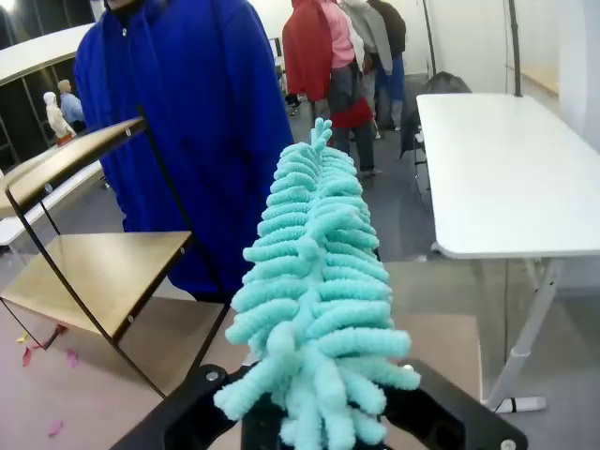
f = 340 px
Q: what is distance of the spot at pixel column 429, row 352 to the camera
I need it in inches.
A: I'd estimate 15.9 inches.
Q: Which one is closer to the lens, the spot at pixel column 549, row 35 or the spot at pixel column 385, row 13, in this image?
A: The spot at pixel column 549, row 35 is closest.
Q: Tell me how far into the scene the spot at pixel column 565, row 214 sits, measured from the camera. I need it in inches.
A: It's 21.4 inches away.
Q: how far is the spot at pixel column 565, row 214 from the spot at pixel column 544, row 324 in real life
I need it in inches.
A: Approximately 35.9 inches.
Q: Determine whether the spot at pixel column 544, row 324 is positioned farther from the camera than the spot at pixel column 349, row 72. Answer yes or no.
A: no
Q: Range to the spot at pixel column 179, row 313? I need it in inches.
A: Somewhere near 22.6 inches.
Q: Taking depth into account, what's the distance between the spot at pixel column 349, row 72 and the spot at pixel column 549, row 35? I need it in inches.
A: About 75.3 inches.
